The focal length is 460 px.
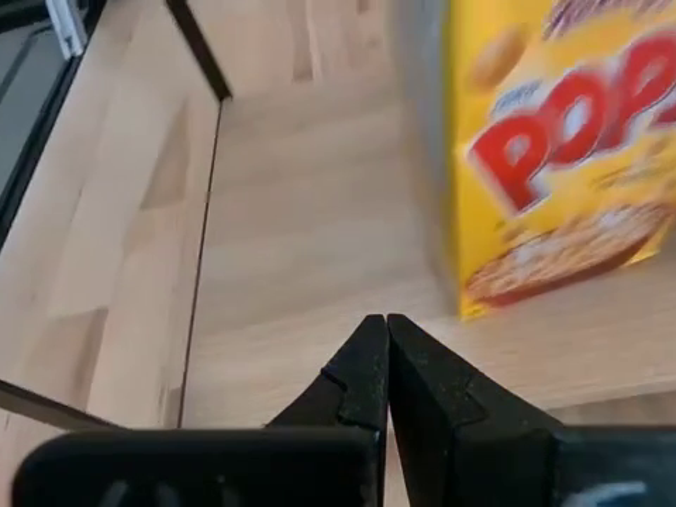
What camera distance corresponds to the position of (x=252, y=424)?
15.7 centimetres

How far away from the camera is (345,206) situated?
205 millimetres

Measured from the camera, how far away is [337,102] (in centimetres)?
24.8

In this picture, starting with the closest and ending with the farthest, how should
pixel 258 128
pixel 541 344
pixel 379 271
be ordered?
pixel 541 344 → pixel 379 271 → pixel 258 128

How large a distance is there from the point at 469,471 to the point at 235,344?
5.37 inches

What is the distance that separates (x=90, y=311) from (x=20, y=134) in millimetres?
235

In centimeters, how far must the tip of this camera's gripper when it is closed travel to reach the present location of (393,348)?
2.4

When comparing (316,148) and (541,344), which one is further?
(316,148)

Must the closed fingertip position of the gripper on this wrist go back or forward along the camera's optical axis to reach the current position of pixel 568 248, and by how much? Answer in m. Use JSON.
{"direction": "forward", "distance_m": 0.025}

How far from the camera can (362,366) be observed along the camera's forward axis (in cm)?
7.5

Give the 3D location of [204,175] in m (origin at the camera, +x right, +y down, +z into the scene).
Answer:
(-0.089, -0.052, 0.307)

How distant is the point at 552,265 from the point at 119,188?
29.0cm

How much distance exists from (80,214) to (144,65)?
17.7 cm

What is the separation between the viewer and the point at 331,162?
0.22 meters

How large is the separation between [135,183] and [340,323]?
0.714 ft

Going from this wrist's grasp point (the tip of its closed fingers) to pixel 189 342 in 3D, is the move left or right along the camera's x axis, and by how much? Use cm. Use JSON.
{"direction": "left", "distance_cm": 7.2}

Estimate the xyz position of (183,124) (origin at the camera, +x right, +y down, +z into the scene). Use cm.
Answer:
(-11.7, -9.8, 34.8)

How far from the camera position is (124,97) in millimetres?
391

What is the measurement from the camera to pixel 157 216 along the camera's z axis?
29.6 centimetres

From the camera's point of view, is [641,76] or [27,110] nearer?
[641,76]

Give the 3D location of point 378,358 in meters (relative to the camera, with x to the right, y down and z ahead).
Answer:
(0.007, 0.018, 0.079)

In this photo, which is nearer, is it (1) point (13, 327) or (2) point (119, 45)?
(1) point (13, 327)

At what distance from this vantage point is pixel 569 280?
0.15 metres

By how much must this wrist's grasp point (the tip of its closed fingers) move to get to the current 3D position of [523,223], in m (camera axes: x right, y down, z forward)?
(0.036, -0.027, 0.010)

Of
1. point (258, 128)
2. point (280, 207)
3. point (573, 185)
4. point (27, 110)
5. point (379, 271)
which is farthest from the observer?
point (27, 110)

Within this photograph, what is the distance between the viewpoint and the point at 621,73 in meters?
0.09

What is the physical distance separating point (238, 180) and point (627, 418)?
0.635 feet
